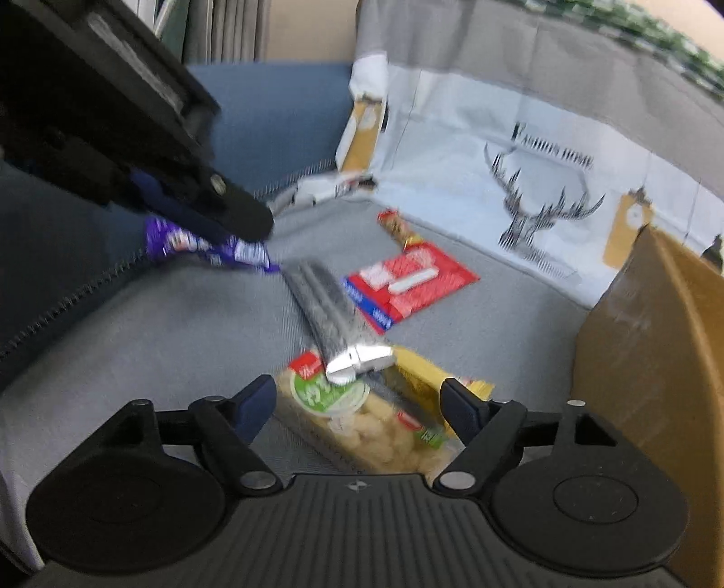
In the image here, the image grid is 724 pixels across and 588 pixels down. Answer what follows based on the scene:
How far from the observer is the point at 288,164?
1.168 ft

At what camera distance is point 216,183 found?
0.10m

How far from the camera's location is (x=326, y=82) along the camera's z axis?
1.225 feet

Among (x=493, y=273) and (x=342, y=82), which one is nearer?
(x=493, y=273)

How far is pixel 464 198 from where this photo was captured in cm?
44.7

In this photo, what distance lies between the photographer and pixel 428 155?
0.47 m

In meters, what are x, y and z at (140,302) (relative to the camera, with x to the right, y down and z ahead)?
(-0.169, 0.000, 0.225)

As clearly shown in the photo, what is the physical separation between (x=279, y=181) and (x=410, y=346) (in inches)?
9.33

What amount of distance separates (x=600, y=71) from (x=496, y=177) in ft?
0.85

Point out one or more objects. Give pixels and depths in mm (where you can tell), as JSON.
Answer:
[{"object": "green label", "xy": [321, 392], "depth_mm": 172}, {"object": "small red-brown bar", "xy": [397, 229], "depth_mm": 348}, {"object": "red packet", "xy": [408, 284], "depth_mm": 284}, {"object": "purple wrapper", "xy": [203, 247]}, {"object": "cardboard box", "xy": [655, 339]}, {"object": "yellow packet", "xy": [426, 375], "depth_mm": 177}]

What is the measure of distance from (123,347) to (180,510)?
0.20 meters

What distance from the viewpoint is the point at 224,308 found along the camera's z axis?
0.24 metres

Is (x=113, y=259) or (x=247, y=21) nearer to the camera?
(x=113, y=259)

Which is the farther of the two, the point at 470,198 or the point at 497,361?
the point at 470,198

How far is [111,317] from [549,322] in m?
0.38

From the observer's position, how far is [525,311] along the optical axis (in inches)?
11.55

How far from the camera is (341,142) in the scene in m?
0.40

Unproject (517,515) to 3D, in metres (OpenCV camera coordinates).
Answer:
(0.027, 0.036, 0.044)
